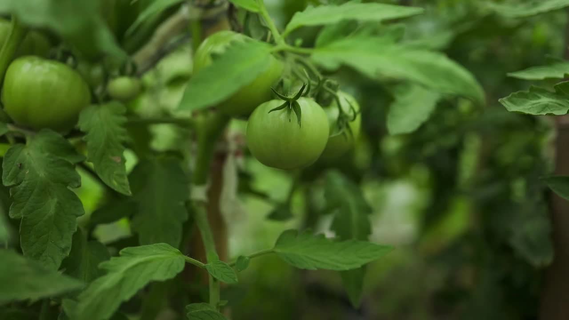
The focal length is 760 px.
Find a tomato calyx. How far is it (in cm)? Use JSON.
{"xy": [290, 103], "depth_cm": 54.4}
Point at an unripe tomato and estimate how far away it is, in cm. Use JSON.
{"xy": [246, 92], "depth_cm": 57.3}
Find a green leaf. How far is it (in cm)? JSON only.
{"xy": [400, 65], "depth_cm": 51.3}
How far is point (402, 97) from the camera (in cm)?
69.0
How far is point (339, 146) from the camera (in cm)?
63.7
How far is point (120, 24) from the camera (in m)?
0.682
